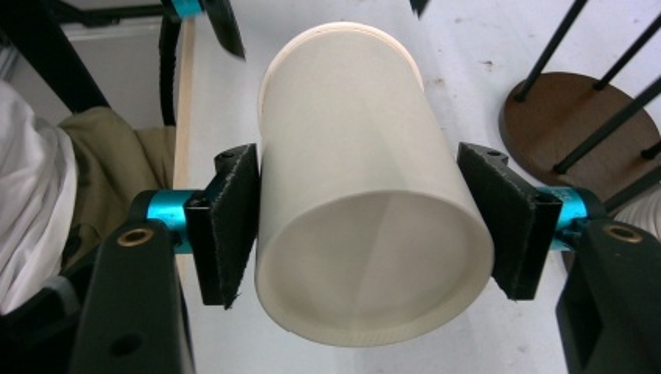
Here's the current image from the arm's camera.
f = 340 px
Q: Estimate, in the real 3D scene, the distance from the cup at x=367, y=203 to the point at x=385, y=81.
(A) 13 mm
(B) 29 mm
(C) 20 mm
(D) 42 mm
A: (D)
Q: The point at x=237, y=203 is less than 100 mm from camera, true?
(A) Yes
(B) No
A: (A)
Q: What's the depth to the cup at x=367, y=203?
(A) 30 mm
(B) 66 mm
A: (B)
